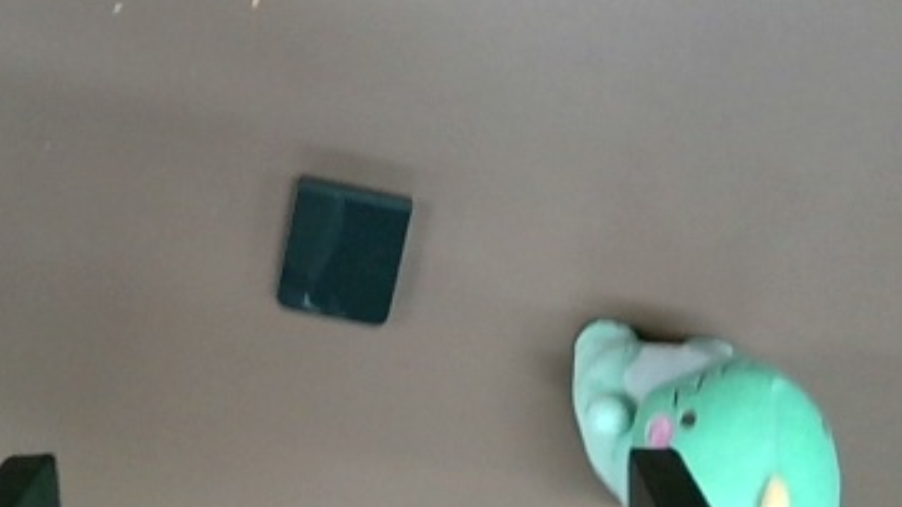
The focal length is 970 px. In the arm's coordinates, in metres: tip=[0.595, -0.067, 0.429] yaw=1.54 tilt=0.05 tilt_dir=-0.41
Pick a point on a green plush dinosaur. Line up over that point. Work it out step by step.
Green plush dinosaur: pixel (755, 443)
Where the gripper would land: (397, 96)
Offset right in the picture ~ 0.169 m
Offset up in the picture ~ -0.141 m
Picture right, in the arm's axes = (cos(yaw), sin(yaw)) = (cos(1.54), sin(1.54)) = (0.031, 1.000)
Picture up, in the arm's axes = (-sin(yaw), cos(yaw)) = (-1.000, 0.031)
Move = offset right * picture right + offset up * picture up = 0.169 * (0.031, 1.000) + (-0.141) * (-1.000, 0.031) = (0.146, 0.165) m
New position = tip + move = (0.595, -0.067) + (0.146, 0.165) = (0.741, 0.098) m
Length of the move = sqrt(0.146**2 + 0.165**2) = 0.220 m
Lined up before the move (within 0.02 m)? 0.220 >= 0.02, so no
